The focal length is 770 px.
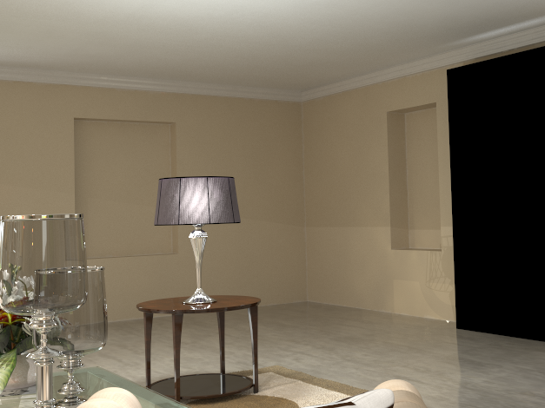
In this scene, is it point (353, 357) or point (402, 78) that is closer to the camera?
point (353, 357)

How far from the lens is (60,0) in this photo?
4922 mm

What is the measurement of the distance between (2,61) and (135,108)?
1355mm

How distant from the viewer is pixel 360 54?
21.9ft

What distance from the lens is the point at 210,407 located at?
3962 mm

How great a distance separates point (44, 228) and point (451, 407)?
7.75 feet

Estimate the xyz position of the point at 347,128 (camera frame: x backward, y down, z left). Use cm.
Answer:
(-795, -78, -78)

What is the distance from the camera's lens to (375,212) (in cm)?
758

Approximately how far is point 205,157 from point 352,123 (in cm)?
156

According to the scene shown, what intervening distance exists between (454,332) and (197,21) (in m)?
3.12

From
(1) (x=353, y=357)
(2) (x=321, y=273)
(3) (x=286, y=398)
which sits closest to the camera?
(3) (x=286, y=398)

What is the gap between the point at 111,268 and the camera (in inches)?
295

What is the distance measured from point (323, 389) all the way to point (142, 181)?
13.5ft

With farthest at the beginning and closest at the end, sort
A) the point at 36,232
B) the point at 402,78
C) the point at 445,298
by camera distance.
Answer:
1. the point at 402,78
2. the point at 445,298
3. the point at 36,232

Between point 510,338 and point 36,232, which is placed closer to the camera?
point 36,232

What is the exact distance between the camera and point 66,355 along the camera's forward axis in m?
2.51

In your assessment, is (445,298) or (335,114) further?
(335,114)

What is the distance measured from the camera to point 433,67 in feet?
22.1

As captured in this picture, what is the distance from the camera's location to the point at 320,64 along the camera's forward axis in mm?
7122

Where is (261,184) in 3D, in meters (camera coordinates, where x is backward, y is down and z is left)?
(-8.37, -0.21, 0.12)

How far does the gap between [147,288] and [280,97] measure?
253cm

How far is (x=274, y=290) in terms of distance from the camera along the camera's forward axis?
332 inches

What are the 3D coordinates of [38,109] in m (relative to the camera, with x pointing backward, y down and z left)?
(-7.19, -0.87, 2.14)
